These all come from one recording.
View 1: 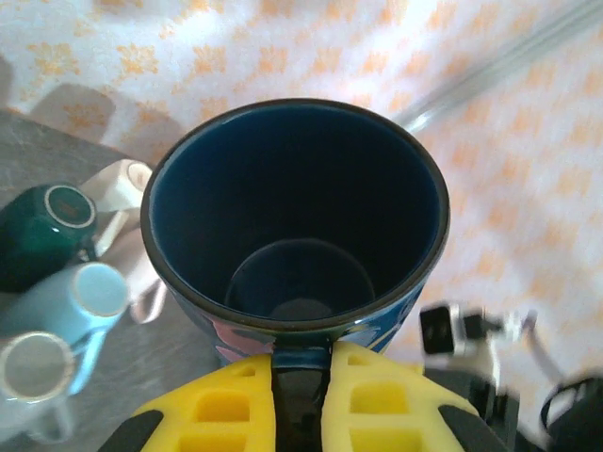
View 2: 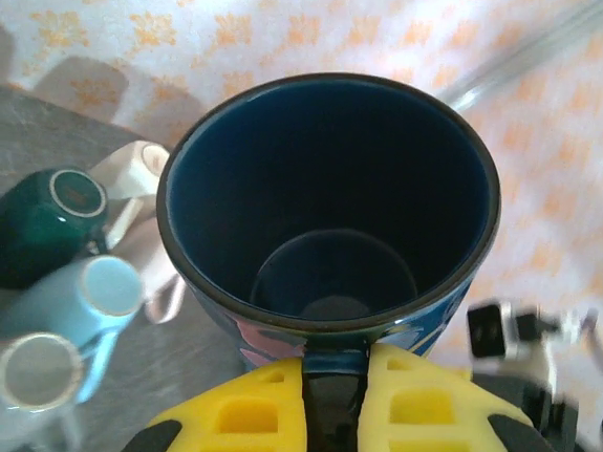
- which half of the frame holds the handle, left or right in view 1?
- left
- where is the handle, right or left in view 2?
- left
